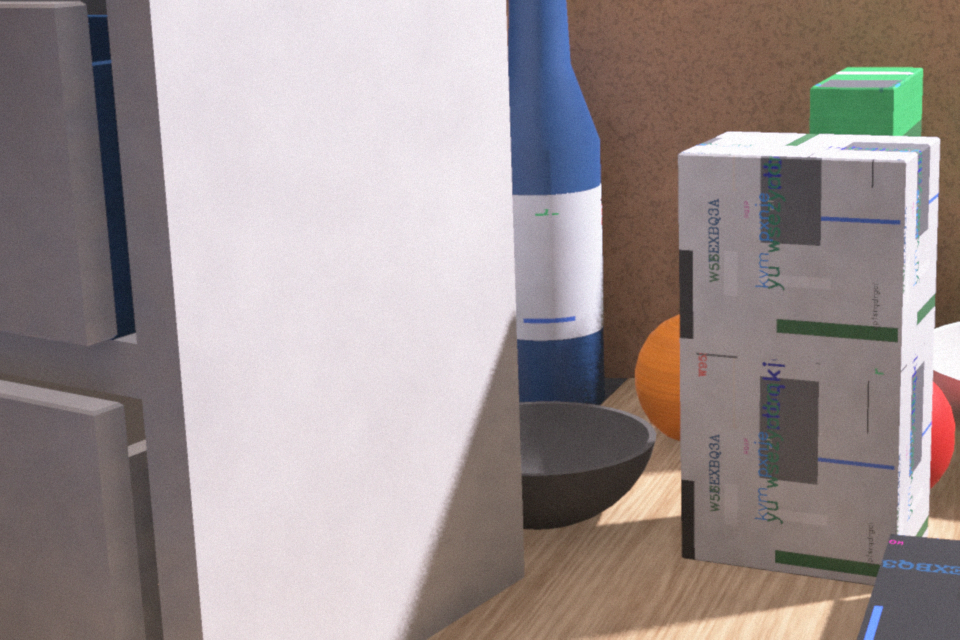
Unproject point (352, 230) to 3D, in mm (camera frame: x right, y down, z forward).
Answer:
(-42, -29, 546)

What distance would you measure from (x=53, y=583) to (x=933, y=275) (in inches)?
13.88

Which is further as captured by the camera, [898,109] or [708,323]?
[898,109]

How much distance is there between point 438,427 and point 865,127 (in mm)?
277

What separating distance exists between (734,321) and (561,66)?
0.24 metres

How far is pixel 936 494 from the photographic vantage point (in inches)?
28.84

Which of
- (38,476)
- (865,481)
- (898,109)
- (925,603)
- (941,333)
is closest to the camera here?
(38,476)

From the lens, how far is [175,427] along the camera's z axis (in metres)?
0.49

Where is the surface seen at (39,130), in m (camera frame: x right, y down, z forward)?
(-0.127, -0.054, 0.480)

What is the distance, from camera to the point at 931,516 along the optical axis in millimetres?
707

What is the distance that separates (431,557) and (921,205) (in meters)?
0.22

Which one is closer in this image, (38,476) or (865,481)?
(38,476)

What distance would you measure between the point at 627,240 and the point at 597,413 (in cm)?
17.3

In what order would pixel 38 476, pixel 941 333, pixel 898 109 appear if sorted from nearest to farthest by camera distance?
pixel 38 476, pixel 898 109, pixel 941 333

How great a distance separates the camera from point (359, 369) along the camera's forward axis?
557 millimetres

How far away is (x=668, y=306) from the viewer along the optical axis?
91.1 centimetres

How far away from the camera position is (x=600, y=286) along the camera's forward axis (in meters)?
0.87

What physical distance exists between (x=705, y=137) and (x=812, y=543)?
0.30m

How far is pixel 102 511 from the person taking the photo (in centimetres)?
50.2

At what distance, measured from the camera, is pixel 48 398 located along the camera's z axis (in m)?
0.51

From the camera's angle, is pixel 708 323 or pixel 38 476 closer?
pixel 38 476

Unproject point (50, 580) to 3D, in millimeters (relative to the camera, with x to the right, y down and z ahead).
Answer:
(-135, 82, 524)

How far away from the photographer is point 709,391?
65.0 cm
